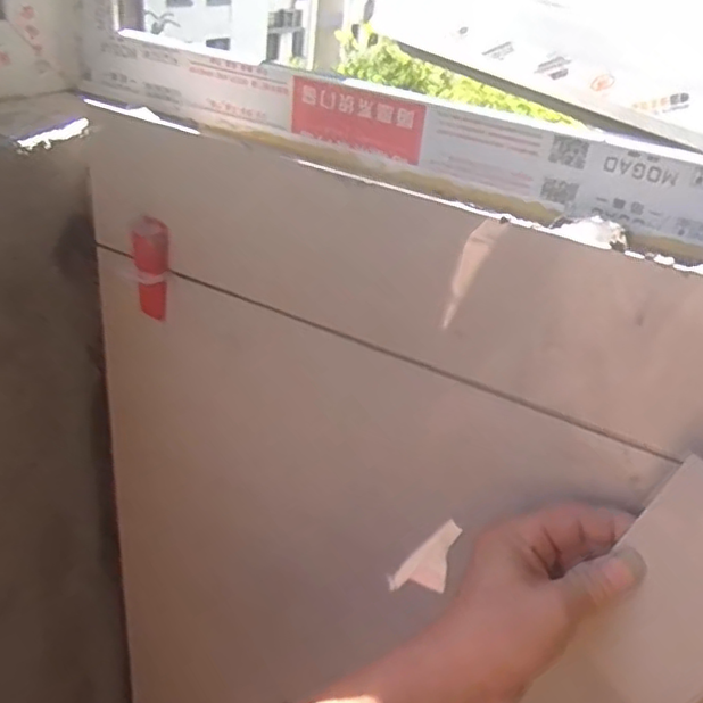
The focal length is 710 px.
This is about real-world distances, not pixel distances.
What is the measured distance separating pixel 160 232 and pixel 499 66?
304 millimetres

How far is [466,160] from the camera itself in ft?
1.432

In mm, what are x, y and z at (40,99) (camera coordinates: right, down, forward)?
(-228, -185, 517)

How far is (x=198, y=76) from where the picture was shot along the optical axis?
48.8 cm

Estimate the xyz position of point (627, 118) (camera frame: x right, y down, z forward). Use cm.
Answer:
(18.0, -15.1, 46.0)

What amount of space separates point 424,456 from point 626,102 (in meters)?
0.295

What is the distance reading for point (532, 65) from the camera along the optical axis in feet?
1.761

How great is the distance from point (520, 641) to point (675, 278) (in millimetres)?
433

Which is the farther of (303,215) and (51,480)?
(51,480)

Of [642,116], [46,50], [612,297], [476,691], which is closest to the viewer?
[476,691]

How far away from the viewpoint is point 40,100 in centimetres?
51.7

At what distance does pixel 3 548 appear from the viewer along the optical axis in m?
0.553

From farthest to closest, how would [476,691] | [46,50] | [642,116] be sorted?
[46,50], [642,116], [476,691]

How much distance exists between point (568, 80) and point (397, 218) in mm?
155

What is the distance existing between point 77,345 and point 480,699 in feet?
1.237

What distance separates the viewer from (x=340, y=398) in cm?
52.7

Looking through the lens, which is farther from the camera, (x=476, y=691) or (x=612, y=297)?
(x=612, y=297)

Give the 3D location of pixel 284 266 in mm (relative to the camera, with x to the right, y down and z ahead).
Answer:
(-52, -66, 550)

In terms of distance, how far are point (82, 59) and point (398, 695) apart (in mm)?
486

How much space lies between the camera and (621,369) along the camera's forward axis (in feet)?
2.407

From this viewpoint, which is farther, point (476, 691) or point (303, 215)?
point (303, 215)

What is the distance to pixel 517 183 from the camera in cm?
42.8

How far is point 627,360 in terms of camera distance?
2.378ft
